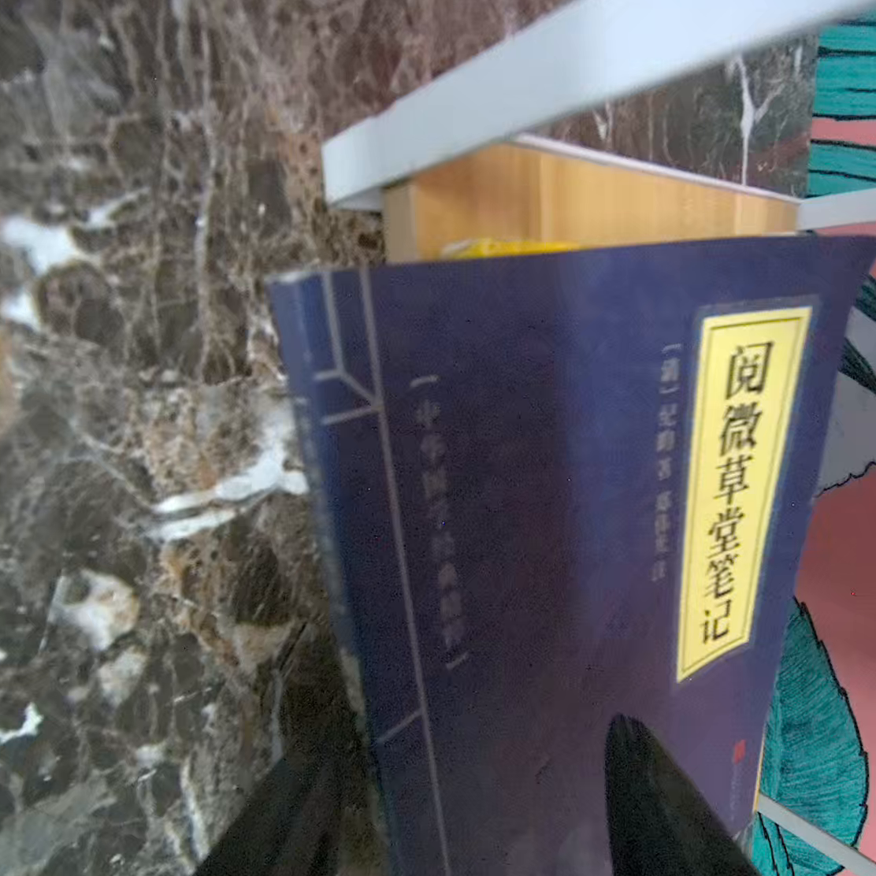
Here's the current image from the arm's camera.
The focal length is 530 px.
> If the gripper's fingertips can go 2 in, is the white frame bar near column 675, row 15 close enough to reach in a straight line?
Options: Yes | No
No
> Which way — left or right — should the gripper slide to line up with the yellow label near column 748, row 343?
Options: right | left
right
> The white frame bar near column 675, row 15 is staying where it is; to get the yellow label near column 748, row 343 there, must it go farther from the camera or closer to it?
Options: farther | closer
closer
